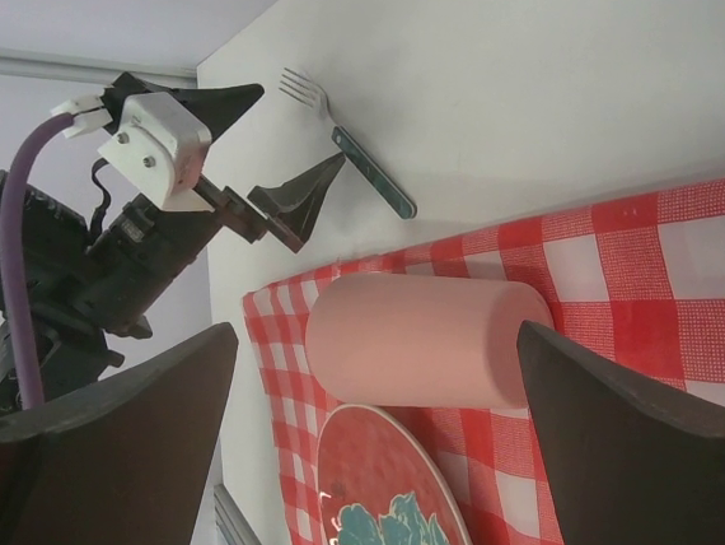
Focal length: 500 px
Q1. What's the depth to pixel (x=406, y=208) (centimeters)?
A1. 35.6cm

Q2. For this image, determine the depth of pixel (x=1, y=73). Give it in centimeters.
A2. 69.5cm

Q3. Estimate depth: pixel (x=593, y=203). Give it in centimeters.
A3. 23.8cm

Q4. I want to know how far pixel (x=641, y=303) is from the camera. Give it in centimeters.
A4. 21.3cm

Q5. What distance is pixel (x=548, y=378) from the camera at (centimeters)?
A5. 11.9cm

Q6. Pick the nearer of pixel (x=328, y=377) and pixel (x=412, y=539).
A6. pixel (x=328, y=377)

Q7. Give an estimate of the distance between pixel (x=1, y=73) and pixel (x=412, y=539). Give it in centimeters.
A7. 76.5cm

